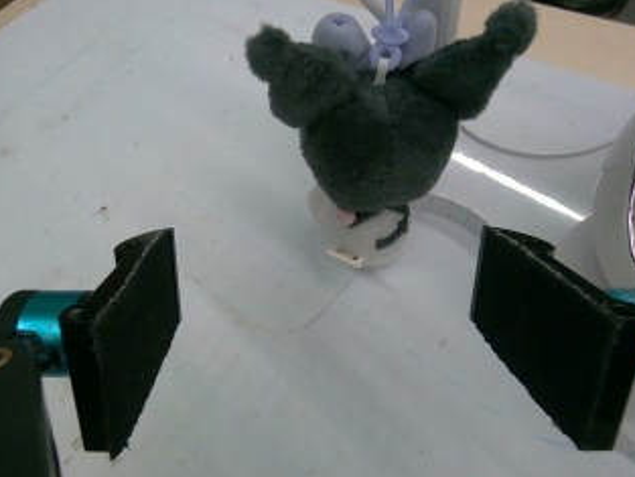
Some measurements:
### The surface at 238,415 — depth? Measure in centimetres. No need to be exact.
21

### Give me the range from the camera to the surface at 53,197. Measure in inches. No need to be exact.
12

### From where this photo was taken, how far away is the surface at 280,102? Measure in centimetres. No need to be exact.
15

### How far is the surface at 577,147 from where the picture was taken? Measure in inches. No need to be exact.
10

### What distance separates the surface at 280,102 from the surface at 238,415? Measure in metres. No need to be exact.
0.14

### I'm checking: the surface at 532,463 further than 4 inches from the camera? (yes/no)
yes

